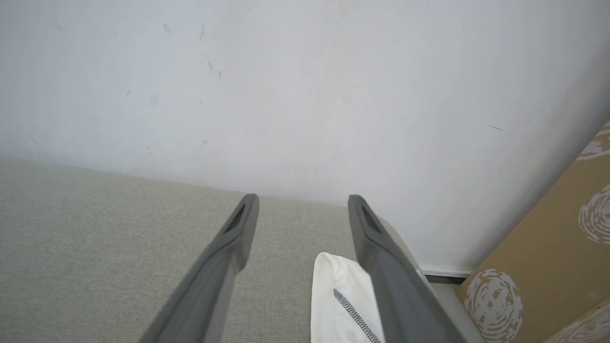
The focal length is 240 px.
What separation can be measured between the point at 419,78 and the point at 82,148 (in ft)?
2.49

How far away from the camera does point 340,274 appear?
292 mm

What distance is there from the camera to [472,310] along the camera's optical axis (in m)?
0.72

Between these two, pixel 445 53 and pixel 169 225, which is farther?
pixel 445 53

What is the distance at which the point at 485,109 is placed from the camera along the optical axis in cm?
52.7

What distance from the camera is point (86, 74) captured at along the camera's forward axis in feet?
1.45

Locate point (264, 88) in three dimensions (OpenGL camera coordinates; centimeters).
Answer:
(-7.8, 16.4, -47.8)

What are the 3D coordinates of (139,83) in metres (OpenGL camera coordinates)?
(-0.323, 0.171, -0.457)

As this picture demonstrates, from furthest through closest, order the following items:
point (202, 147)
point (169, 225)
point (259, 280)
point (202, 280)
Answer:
point (202, 147)
point (169, 225)
point (259, 280)
point (202, 280)

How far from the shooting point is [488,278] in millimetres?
697

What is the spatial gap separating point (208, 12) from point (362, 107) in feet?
1.13

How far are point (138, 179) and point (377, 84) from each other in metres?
0.50

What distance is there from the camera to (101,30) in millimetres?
406

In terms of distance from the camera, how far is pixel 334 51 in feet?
1.48

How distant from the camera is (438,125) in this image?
542 mm

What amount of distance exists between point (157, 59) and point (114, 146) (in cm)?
23.2

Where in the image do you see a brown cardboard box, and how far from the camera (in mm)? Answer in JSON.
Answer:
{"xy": [548, 267], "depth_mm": 554}
